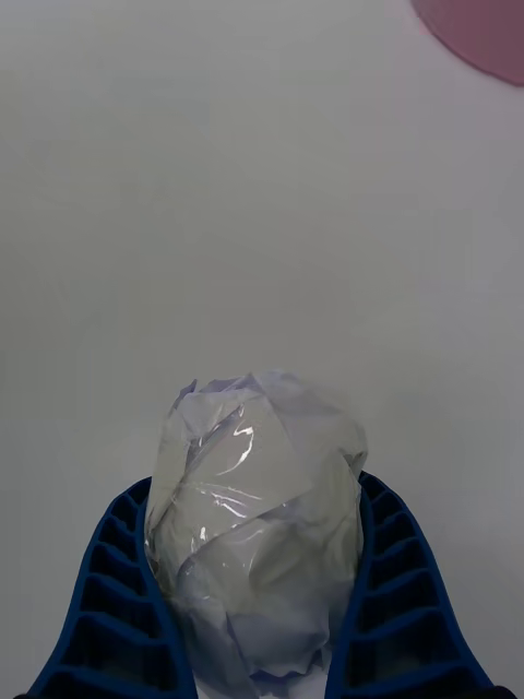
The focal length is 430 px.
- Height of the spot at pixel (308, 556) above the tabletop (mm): 72
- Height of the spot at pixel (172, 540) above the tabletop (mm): 65
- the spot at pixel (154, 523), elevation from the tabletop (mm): 59
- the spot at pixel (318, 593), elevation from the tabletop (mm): 69
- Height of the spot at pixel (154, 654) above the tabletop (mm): 77
